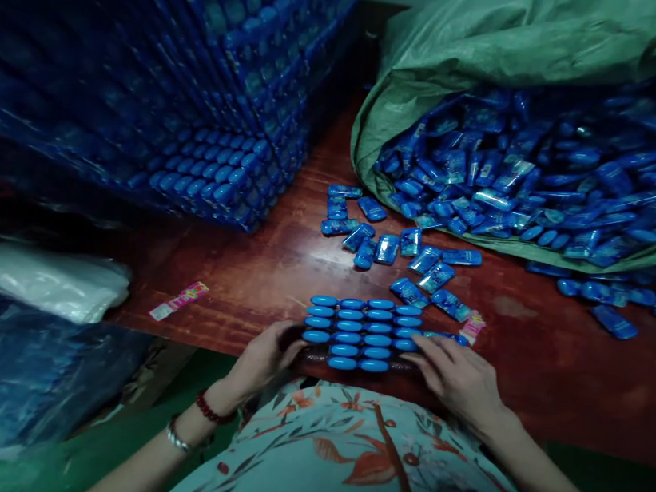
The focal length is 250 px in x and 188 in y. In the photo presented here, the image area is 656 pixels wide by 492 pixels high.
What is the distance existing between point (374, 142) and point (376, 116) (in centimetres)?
4.5

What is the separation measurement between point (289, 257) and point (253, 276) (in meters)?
0.074

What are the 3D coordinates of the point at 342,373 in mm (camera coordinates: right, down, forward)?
(22, 249, 355)

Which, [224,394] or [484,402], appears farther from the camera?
[224,394]

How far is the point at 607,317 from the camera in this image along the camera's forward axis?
360mm

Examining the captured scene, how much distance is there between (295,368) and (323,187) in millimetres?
441

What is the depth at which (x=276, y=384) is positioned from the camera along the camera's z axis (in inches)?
15.09

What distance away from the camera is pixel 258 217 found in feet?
1.565

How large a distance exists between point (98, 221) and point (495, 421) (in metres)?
0.664

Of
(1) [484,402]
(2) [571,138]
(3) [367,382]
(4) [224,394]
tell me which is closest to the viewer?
(1) [484,402]

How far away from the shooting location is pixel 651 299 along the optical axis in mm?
366

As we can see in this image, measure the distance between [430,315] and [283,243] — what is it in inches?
12.01

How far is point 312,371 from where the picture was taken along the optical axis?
14.57 inches

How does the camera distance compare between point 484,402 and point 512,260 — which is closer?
point 484,402

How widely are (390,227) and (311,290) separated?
216 mm

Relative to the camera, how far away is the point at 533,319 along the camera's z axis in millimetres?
377

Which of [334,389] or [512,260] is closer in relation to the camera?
[334,389]

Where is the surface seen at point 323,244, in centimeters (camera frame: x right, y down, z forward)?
(-0.6, -0.2, 47.5)

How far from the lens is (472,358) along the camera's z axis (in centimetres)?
25.9

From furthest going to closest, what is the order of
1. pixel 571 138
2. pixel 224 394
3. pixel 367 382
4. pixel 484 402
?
pixel 571 138 → pixel 367 382 → pixel 224 394 → pixel 484 402

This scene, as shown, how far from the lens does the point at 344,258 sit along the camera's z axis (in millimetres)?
460

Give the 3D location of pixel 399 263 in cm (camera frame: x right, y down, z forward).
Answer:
(12.9, 4.3, 43.9)

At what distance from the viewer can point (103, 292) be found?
0.407 metres
